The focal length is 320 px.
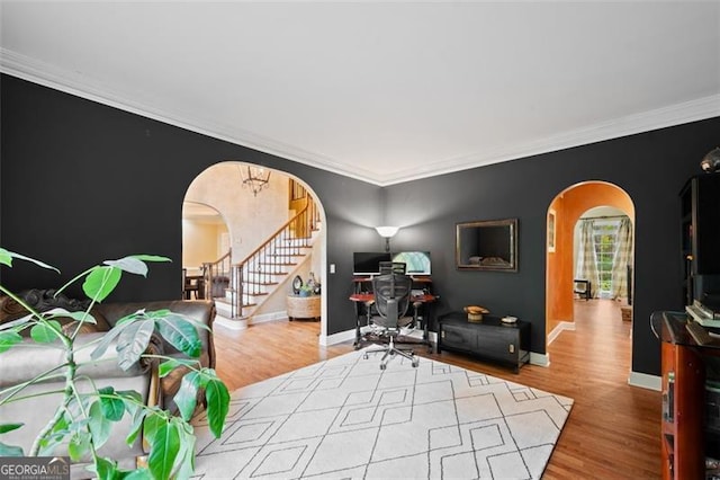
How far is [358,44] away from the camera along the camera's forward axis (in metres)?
2.16

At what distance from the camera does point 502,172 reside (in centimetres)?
421

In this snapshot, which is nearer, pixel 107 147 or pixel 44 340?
pixel 44 340

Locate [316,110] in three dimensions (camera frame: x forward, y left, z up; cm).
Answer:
(311, 42, 124)

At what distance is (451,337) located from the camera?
406 centimetres

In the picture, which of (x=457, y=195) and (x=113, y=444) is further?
(x=457, y=195)

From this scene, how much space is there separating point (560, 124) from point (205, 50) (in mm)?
3371

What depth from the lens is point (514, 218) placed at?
4.09m

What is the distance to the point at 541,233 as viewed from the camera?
12.7 feet

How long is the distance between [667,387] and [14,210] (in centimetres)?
421

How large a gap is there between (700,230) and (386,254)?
11.5 feet

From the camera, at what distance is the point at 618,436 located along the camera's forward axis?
7.75 ft

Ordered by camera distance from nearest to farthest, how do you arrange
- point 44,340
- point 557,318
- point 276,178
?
1. point 44,340
2. point 557,318
3. point 276,178

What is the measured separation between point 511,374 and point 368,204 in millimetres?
3115

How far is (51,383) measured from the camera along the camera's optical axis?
1514 mm

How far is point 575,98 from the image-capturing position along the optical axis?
2.85 meters

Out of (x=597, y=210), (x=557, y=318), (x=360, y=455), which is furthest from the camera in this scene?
(x=597, y=210)

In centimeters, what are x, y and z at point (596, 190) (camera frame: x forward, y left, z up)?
(541, -395, 82)

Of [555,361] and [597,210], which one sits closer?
[555,361]

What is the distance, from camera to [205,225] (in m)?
11.6

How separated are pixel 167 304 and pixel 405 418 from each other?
7.21 ft

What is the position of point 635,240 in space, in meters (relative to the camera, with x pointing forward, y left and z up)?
(3.29, -2.79, -0.01)

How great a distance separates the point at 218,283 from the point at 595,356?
23.1 feet
